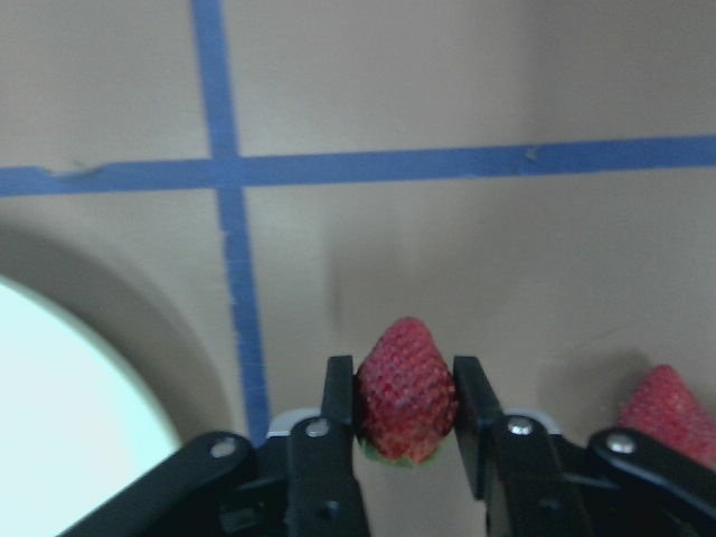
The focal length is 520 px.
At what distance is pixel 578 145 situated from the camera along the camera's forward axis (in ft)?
0.54

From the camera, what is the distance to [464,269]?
178mm

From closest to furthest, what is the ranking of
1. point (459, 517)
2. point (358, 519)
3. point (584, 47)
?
point (358, 519)
point (584, 47)
point (459, 517)

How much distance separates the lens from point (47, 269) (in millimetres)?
182

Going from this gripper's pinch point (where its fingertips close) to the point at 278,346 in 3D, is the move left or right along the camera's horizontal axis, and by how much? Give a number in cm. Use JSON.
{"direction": "left", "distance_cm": 4.3}

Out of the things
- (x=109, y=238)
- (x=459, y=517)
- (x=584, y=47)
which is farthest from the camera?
(x=459, y=517)

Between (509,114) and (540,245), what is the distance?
0.04 metres

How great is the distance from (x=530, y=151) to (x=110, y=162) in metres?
0.14

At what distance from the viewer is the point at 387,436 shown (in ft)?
0.43

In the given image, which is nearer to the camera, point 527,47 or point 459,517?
point 527,47

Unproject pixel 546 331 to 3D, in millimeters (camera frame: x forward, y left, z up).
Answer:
(183, -63, -23)

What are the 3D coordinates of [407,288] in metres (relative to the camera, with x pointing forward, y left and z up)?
(0.181, -0.014, -0.007)

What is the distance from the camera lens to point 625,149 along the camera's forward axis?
16.5cm

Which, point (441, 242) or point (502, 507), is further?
point (441, 242)

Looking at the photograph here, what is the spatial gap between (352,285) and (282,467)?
0.08 metres

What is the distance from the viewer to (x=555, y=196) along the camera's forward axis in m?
0.17

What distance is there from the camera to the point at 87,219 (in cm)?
17.7

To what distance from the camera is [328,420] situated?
0.12 meters

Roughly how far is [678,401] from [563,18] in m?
0.13

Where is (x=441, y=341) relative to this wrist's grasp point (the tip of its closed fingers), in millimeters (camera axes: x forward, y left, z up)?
(27, -15, 12)

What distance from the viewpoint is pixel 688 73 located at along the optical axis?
15.8 centimetres

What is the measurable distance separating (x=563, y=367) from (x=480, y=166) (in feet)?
0.26

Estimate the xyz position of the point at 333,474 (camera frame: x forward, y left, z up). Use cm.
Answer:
(9.1, 0.6, -3.6)

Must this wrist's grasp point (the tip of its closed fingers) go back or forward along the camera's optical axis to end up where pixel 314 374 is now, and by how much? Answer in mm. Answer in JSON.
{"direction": "forward", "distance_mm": 32}

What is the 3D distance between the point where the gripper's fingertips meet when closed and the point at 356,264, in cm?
4.6

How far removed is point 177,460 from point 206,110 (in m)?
0.11

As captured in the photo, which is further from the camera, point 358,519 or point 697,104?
point 697,104
